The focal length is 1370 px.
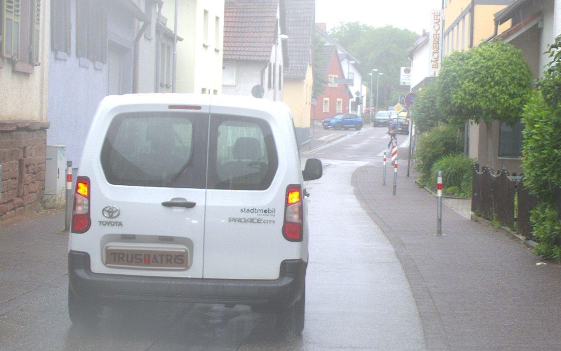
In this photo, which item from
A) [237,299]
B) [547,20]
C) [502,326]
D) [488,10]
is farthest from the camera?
[488,10]

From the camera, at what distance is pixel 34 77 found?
20092 mm

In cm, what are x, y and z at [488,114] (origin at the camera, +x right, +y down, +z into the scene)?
(512, -150, 3371)

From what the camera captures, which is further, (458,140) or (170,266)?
(458,140)

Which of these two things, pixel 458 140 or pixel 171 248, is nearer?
pixel 171 248

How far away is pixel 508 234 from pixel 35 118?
7.32 metres

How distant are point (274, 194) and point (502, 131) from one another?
25.3m

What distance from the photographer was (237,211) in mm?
9543

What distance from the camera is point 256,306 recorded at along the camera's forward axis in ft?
31.1

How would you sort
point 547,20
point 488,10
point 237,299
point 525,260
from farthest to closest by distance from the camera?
point 488,10
point 547,20
point 525,260
point 237,299

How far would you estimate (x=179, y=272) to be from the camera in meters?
9.61

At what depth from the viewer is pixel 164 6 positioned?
39.5 meters

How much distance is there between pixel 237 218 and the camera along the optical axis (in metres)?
9.55

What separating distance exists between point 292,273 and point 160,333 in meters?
1.19

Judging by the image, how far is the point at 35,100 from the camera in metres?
20.2

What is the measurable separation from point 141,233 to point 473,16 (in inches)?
1814

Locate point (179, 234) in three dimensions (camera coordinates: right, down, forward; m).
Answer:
(-0.71, 0.41, 9.54)

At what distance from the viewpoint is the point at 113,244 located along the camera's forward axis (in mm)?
9577

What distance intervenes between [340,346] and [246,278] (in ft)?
3.04

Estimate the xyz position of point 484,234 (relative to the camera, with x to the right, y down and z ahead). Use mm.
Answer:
(3109, 902, 20887)

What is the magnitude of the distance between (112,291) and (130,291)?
138 millimetres

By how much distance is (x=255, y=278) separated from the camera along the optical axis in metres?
9.59

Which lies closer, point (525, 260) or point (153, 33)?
point (525, 260)
